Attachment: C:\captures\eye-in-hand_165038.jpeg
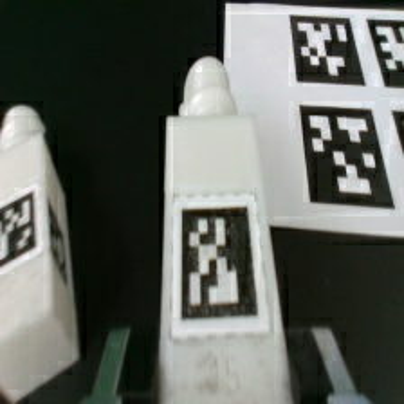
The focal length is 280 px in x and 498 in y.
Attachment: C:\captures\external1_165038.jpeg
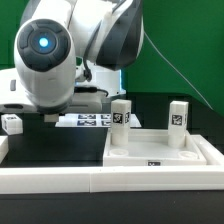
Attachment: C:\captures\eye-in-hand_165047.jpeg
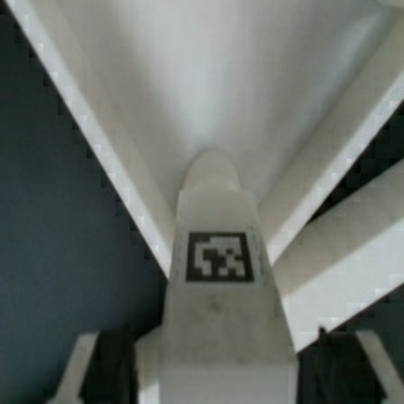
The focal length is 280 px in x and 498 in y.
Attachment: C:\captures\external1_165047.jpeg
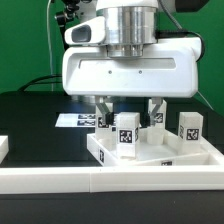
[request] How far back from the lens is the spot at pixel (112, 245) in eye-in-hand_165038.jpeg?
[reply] About 16.1 cm.
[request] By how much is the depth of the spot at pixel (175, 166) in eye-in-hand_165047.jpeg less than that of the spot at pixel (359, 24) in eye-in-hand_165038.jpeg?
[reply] 7.7 cm.
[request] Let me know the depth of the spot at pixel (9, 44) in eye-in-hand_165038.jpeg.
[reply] About 23.4 cm.
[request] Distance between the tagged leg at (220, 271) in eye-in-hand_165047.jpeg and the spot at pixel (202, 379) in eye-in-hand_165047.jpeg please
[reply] About 2.4 cm.
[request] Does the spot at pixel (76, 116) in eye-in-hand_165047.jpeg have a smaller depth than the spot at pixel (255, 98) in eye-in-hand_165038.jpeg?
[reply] Yes.
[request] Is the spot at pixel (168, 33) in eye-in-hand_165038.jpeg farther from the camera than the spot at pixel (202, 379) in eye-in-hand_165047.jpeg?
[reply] Yes.
